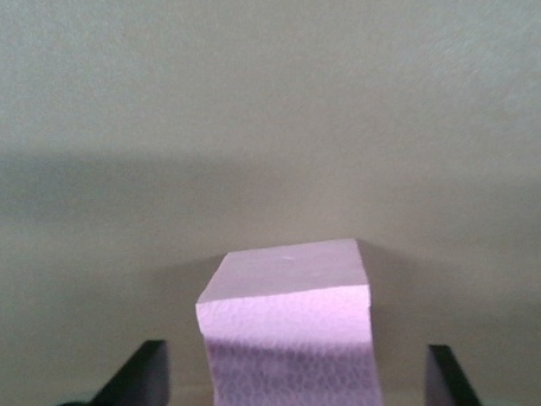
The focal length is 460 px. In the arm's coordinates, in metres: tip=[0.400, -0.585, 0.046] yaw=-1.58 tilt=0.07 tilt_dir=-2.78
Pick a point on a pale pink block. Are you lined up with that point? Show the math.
Pale pink block: pixel (291, 350)
Spot straight below the gripper: (298, 369)
Error right in the image ~ -0.001 m
Error up in the image ~ 0.018 m
Image right, in the arm's axes = (cos(yaw), sin(yaw)) = (cos(-1.58), sin(-1.58)) = (-0.009, -1.000)
Image up, in the arm's axes = (-sin(yaw), cos(yaw)) = (1.000, -0.009)
Move = error right * image right + error up * image up = -0.001 * (-0.009, -1.000) + 0.018 * (1.000, -0.009) = (0.018, 0.001) m
Goal = tip + move = (0.400, -0.585) + (0.018, 0.001) = (0.418, -0.584) m
Distance to move = sqrt(0.018**2 + 0.001**2) = 0.018 m
Lined up (within 0.02 m)? 0.018 < 0.02, so yes
